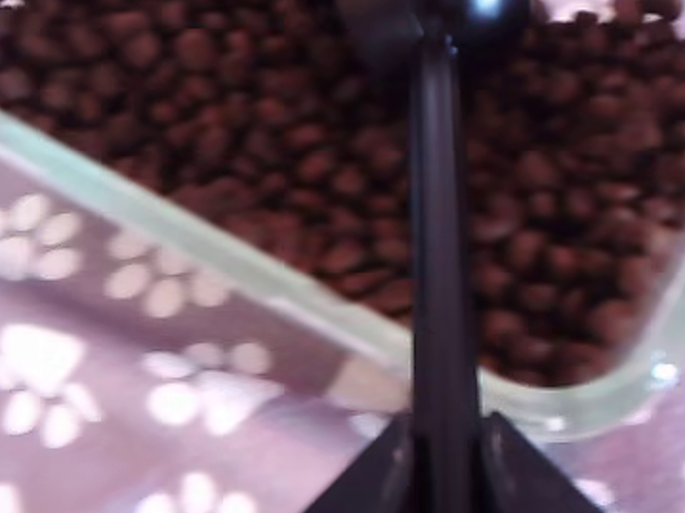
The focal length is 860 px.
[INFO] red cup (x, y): Not in frame.
